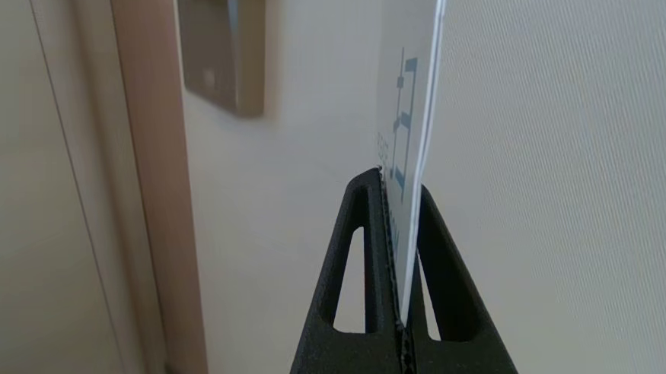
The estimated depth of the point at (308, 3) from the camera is 11.8 inches.
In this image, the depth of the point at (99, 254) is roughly 27.0 inches.
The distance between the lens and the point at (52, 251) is 25.0 inches.
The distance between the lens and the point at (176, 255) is 27.8 inches.
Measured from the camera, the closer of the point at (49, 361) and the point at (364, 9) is the point at (364, 9).
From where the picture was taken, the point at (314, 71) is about 12.4 inches away.
